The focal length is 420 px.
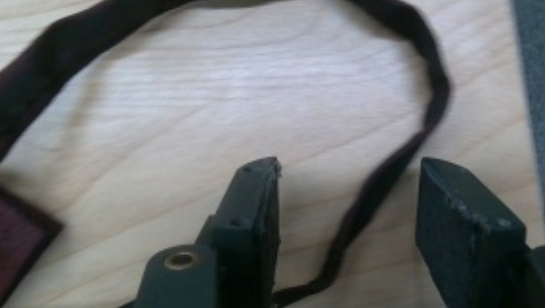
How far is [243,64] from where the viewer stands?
0.382 ft

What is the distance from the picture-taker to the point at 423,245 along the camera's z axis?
9.2 cm

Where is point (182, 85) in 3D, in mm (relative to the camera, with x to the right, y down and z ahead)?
(-24, -19, 118)

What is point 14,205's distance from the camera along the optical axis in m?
0.116

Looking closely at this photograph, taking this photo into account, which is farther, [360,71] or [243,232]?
[360,71]

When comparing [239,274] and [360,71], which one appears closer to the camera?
[239,274]

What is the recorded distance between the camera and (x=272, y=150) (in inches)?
4.53

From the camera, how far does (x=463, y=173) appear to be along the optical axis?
0.269ft

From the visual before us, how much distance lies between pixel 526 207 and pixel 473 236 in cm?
5.4

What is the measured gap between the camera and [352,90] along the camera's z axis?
113mm

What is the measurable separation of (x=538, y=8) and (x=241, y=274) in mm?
892

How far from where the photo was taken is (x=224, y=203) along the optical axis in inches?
3.00

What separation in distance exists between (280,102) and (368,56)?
2.7 cm

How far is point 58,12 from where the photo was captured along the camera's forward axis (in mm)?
123

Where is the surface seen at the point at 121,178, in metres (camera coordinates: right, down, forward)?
(-0.041, 0.007, 0.119)

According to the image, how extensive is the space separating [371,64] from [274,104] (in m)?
0.029

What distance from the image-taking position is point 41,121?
0.401 ft

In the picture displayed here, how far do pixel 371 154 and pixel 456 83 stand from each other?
30mm

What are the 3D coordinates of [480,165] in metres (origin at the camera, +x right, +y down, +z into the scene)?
(0.057, 0.003, 0.108)

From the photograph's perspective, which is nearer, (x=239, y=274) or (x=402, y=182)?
(x=239, y=274)
